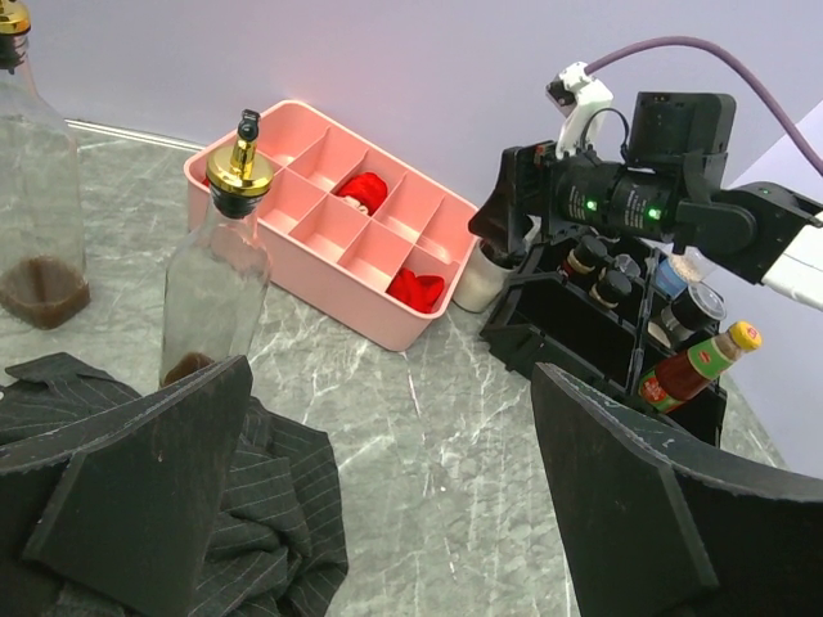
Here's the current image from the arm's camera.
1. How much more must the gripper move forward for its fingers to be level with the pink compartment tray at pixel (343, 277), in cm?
Roughly 26.9cm.
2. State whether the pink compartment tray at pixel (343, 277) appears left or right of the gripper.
Pretty sure it's left.
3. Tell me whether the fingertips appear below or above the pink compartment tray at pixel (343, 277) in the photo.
The fingertips appear below the pink compartment tray at pixel (343, 277) in the photo.
